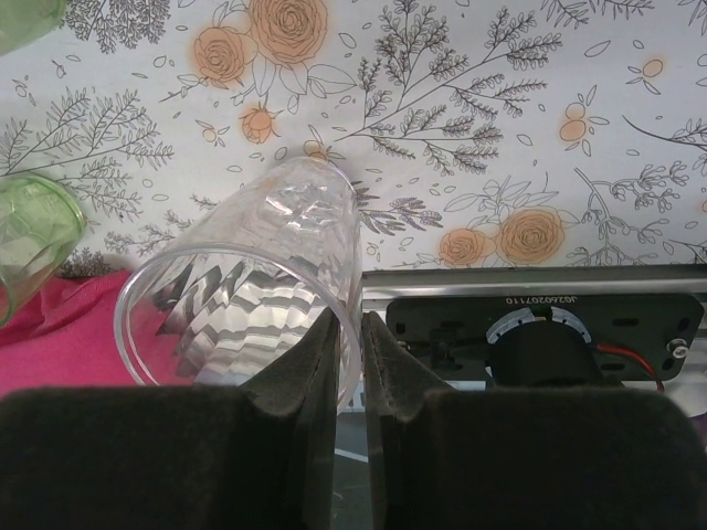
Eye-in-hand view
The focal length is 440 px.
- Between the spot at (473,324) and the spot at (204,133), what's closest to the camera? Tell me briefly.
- Should be the spot at (204,133).
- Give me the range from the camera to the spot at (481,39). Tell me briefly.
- 21.0 cm or so.
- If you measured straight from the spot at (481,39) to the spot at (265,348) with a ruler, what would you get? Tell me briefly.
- About 17.7 cm, straight-line.
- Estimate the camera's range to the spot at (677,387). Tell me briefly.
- Looks like 30.8 cm.
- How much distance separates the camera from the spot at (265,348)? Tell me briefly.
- 17.4 cm or so.
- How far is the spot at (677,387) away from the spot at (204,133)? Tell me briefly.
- It's about 36.2 cm.
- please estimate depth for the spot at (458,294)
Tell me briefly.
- Around 28.5 cm.
